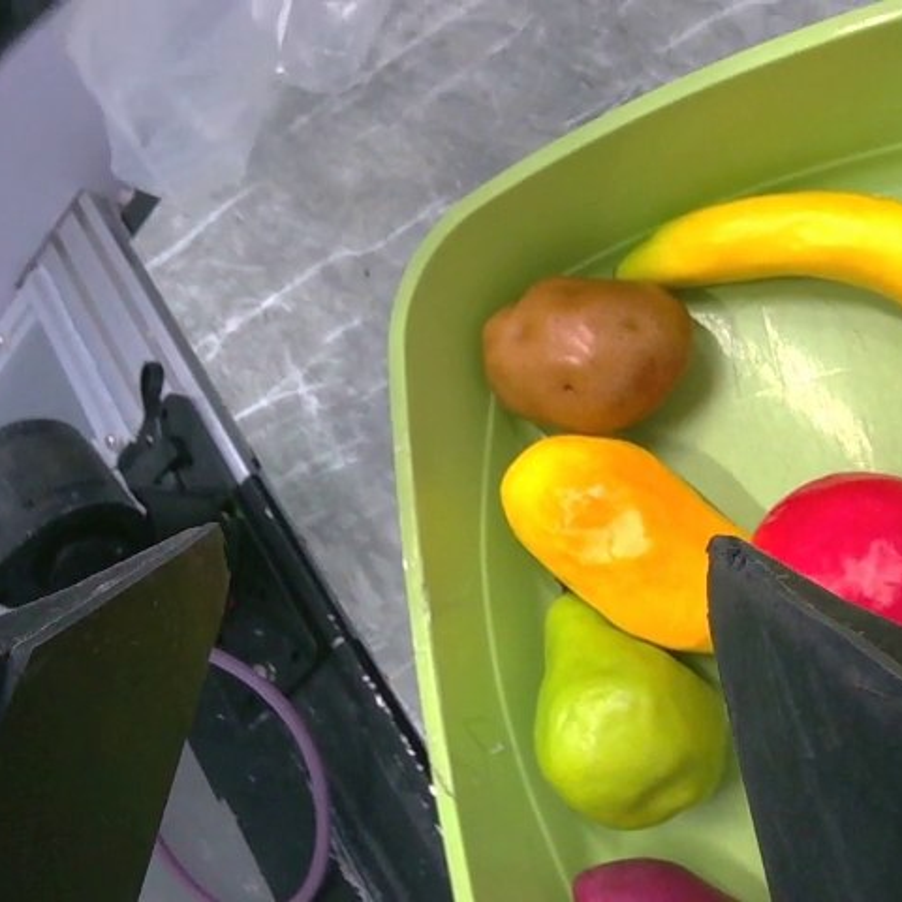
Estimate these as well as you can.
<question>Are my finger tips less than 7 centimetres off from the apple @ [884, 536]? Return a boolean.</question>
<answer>false</answer>
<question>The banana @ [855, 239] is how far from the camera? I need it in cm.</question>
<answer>29.4 centimetres</answer>
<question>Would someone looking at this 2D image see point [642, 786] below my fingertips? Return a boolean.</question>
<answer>true</answer>
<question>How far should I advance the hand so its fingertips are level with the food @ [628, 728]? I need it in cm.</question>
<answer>2.4 centimetres</answer>
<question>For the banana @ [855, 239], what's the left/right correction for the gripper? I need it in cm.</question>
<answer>13.7 centimetres right</answer>
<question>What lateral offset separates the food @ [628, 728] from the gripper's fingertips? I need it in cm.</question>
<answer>5.2 centimetres right</answer>
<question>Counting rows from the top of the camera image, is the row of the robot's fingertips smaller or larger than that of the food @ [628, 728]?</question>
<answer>smaller</answer>
